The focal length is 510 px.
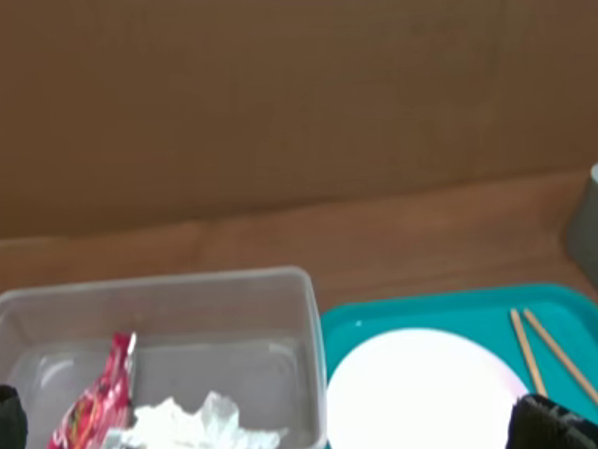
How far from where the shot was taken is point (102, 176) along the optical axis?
66.4cm

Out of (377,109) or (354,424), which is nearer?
(354,424)

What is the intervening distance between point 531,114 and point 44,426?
0.68m

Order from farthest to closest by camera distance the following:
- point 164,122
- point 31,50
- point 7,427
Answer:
point 164,122, point 31,50, point 7,427

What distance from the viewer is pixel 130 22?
1.768ft

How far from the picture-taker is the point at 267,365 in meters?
0.52

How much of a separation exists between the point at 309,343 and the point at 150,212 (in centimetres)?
35.5

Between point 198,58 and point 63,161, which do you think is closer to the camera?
point 198,58

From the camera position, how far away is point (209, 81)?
59.4 centimetres

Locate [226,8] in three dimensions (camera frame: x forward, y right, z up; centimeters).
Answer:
(54.2, -7.9, 23.1)

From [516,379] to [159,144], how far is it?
0.48 meters

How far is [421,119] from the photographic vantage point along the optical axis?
660 millimetres

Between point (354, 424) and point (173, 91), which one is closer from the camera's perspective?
point (354, 424)

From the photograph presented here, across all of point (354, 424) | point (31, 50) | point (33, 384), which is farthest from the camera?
point (31, 50)

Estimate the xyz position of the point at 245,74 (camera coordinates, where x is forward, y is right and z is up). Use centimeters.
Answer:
(59.1, -6.4, 17.5)

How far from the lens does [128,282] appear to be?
48.3cm

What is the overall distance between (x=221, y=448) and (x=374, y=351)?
0.588 ft

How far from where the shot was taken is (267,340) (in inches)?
21.32

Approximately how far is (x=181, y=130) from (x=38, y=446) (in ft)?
1.26

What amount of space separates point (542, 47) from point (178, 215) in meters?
0.51

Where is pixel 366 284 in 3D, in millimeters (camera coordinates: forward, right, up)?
(607, 79, -72)

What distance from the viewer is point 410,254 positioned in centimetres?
64.2

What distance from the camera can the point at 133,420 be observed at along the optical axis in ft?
1.58
